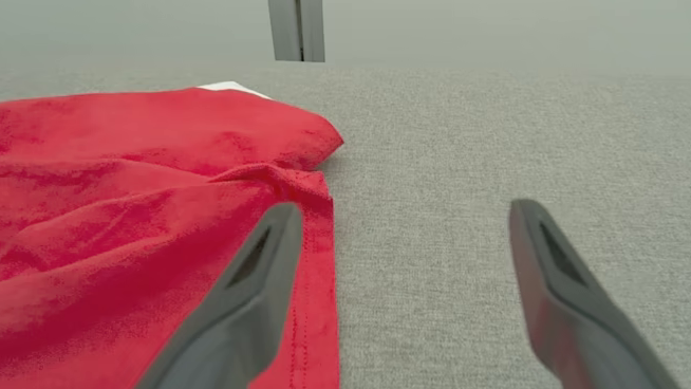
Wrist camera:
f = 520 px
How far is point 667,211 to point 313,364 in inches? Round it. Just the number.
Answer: 8
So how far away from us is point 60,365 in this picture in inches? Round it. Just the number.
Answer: 8
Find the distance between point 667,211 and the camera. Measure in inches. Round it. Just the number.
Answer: 11
